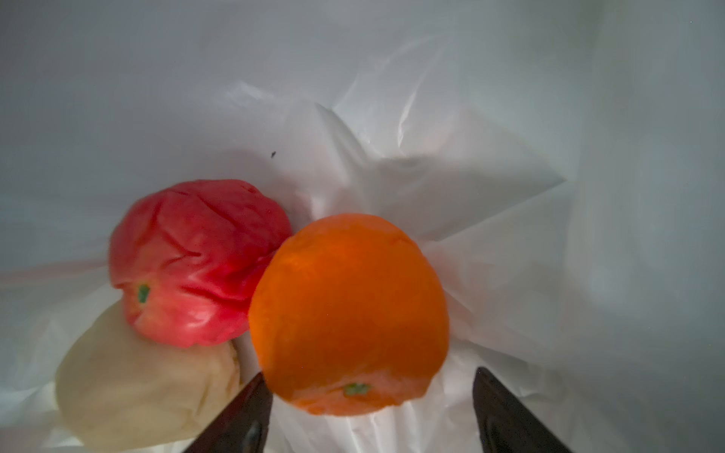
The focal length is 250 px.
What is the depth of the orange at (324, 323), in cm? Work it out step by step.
True span: about 6.4 cm
Edges: (254, 346), (441, 286)
Span in the image = sqrt((441 - 254)^2 + (346 - 286)^2) = 196 px
Depth = focal length * true span / span in the image = 250 * 6.4 / 196 = 8.2 cm
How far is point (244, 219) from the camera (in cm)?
11.0
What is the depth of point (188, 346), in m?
0.110
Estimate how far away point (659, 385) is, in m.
0.099
